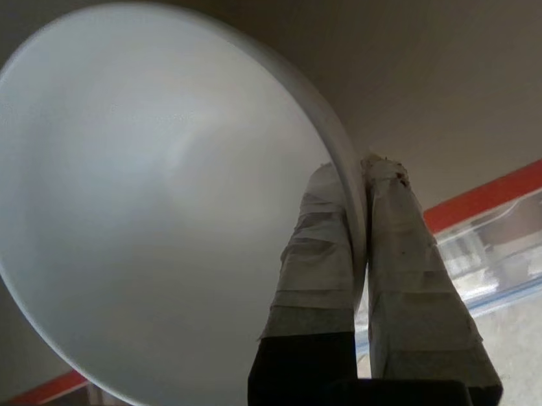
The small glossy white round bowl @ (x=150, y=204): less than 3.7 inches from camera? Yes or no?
no

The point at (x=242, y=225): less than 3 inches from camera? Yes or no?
no

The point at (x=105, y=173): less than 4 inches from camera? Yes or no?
no

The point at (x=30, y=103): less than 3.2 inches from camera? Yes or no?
no

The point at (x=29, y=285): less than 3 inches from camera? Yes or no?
no

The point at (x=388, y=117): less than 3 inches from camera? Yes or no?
no

